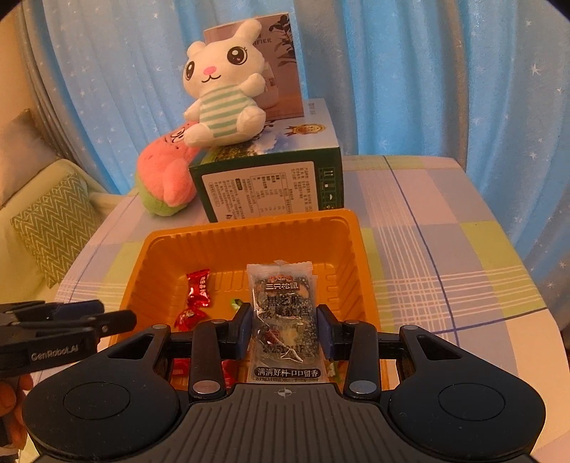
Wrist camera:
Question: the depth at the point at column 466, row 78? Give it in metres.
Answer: 0.336

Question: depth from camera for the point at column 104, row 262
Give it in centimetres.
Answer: 41.4

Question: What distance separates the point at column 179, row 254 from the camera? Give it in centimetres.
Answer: 33.5

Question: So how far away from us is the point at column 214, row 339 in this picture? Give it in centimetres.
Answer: 8.2

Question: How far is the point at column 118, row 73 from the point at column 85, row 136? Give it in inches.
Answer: 18.6

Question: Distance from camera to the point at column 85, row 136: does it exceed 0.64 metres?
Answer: Yes.

